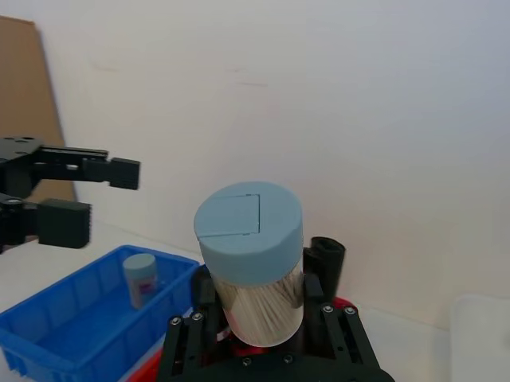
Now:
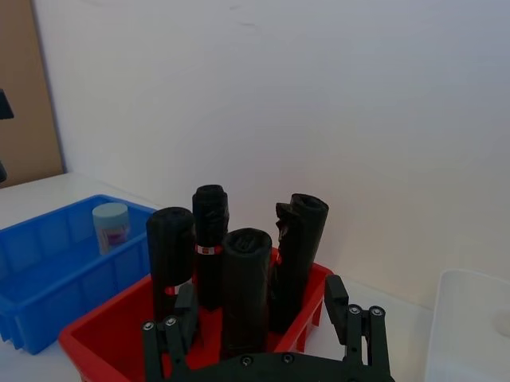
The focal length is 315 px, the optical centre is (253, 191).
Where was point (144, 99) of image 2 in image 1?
[158, 151]
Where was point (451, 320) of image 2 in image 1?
[468, 342]
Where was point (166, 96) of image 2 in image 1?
[180, 148]
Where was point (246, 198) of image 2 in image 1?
hidden
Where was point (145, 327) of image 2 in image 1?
on the gripper
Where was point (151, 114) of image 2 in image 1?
[166, 164]
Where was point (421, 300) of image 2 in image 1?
[437, 322]
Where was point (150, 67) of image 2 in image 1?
[162, 122]
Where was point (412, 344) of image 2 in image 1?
[434, 367]
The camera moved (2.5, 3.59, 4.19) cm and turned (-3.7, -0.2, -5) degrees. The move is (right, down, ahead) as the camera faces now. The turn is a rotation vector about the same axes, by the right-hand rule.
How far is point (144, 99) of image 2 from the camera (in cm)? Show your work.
Same point in image 1: (158, 151)
Lens distortion: small
Without the rotation = (158, 151) rotated by (3.7, 0.2, 5) degrees = (163, 122)
Shift in y = 122 − 99 = 23 px
Pixels from centre = 122 − 191 = -69 px
Depth = (focal length × move down − pixels from centre × move ahead) / shift = (315 × 3.59 − (-69) × 4.19) / 23 = (1130.85 − (-289.11)) / 23 = 1419.96 / 23 = 61.7 cm
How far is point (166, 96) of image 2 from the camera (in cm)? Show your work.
Same point in image 1: (180, 148)
Lens distortion: small
Without the rotation = (180, 148) rotated by (3.7, 0.2, 5) degrees = (185, 121)
Shift in y = 121 − 96 = 25 px
Pixels from centre = 121 − 191 = -70 px
Depth = (focal length × move down − pixels from centre × move ahead) / shift = (315 × 3.59 − (-70) × 4.19) / 25 = (1130.85 − (-293.3)) / 25 = 1424.15 / 25 = 57.0 cm
